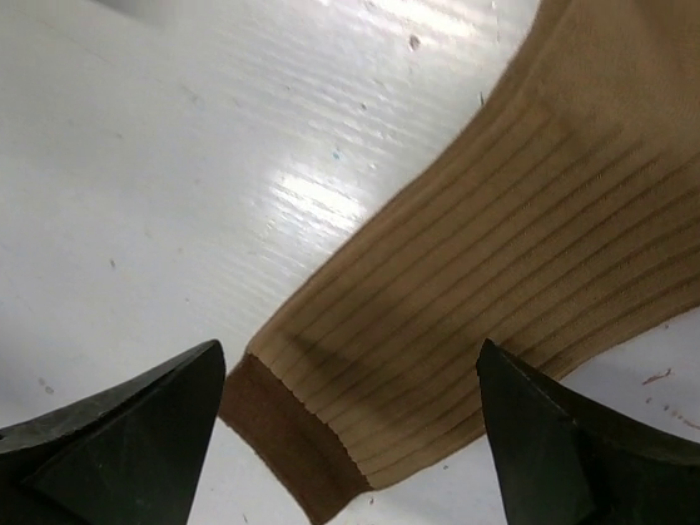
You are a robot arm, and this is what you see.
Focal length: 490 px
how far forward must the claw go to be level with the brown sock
2.2 cm

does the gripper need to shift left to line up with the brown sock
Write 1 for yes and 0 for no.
0

